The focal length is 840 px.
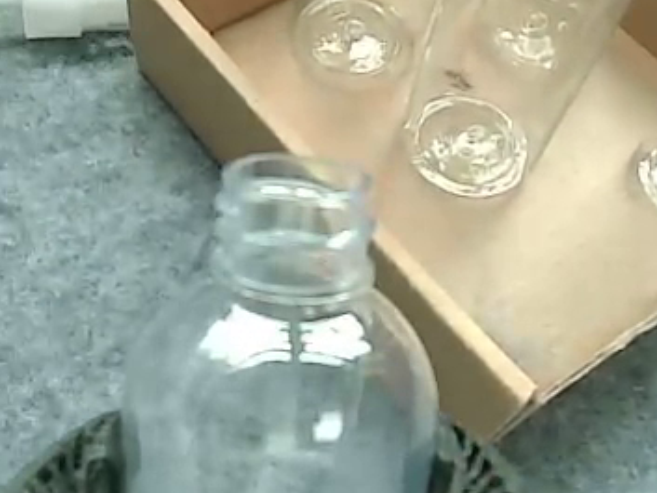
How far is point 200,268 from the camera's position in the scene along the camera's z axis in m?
0.226

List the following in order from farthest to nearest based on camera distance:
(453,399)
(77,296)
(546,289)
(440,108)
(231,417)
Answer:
(440,108)
(546,289)
(77,296)
(453,399)
(231,417)

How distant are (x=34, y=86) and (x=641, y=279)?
0.608 feet

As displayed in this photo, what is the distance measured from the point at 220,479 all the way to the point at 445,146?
167mm

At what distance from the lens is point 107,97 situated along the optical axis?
0.820 ft

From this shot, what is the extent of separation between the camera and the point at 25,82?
248 millimetres

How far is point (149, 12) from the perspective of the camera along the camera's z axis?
0.731 ft

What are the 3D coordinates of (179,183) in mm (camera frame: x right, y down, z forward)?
(-43, -18, 238)

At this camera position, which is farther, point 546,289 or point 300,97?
point 300,97

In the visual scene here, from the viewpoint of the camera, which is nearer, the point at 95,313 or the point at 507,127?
the point at 95,313

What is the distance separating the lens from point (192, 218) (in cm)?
23.3

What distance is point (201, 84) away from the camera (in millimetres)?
221

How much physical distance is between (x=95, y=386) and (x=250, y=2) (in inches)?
5.23

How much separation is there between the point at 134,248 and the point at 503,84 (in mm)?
111

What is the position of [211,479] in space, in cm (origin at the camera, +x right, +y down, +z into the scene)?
(-1.6, 3.1, 10.9)

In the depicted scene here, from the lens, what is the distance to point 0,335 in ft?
0.679

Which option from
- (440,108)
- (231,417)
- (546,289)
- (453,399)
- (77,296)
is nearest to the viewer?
(231,417)

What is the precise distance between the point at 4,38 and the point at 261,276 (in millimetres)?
186

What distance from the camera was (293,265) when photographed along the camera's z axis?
4.30 inches

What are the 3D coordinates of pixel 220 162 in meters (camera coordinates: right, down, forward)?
(-0.031, -0.024, 0.239)

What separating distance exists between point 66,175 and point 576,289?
146mm

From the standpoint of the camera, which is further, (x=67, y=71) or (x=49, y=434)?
(x=67, y=71)

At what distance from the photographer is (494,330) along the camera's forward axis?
0.749 ft
